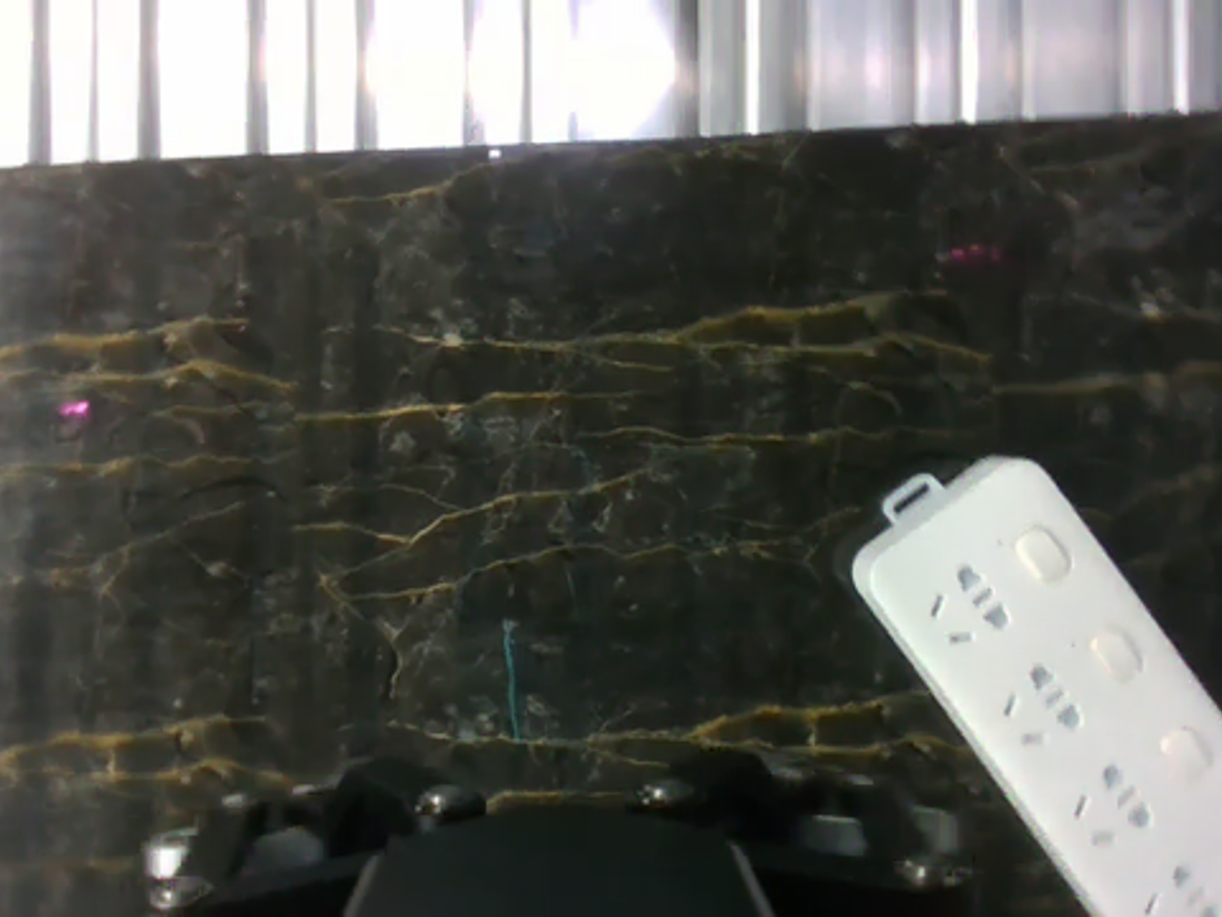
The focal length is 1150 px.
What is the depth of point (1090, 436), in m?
0.427
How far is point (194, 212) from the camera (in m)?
0.425
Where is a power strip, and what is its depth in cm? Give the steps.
Pixel: (1001, 597)
Opposite edges: (1003, 792), (1182, 662)
Apparent span = √((1182 − 1003)² + (792 − 662)²) = 221 px
True span ≈ 7.6 cm
Depth = focal length × true span ÷ apparent span = 1150 × 7.6 ÷ 221 = 39.5 cm
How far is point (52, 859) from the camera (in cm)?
42.4
